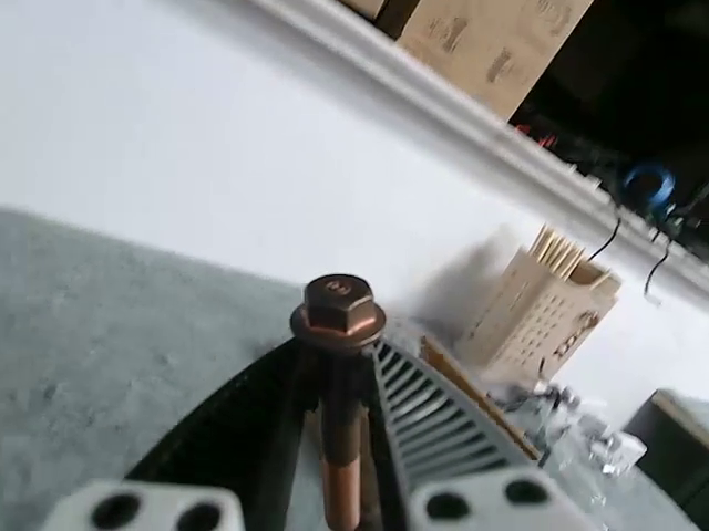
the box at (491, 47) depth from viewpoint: 55.4 centimetres
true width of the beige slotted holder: 14.2 centimetres
